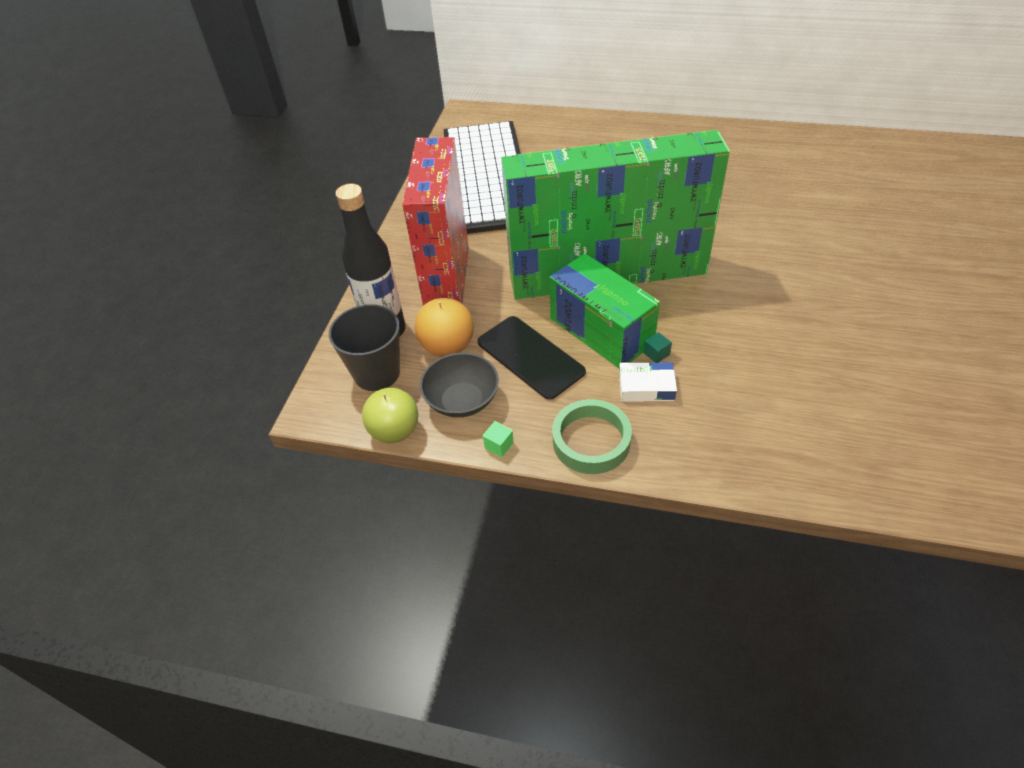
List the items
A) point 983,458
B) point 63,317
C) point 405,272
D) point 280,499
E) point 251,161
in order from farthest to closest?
point 251,161, point 63,317, point 280,499, point 405,272, point 983,458

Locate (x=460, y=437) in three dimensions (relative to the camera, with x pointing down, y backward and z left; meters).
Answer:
(0.067, -0.928, 0.064)

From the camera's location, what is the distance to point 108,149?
2.756 meters

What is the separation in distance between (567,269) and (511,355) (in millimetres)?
138

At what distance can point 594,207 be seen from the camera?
3.205 feet

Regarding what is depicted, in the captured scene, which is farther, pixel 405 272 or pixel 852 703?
pixel 852 703

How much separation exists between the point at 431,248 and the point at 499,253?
196 mm

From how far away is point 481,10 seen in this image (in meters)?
1.319

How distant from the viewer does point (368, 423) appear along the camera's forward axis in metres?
0.892

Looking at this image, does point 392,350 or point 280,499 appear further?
point 280,499

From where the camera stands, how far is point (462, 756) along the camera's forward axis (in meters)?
0.495

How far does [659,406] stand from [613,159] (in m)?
0.318

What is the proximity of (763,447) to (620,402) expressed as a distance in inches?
7.12

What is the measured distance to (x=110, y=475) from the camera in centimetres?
179.2

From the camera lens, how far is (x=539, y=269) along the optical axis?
1.045 m

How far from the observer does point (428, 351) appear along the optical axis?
0.996 m

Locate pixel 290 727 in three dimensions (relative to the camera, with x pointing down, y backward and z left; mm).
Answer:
(245, -530, 158)

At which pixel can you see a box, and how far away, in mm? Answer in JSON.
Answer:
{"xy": [603, 309], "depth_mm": 946}
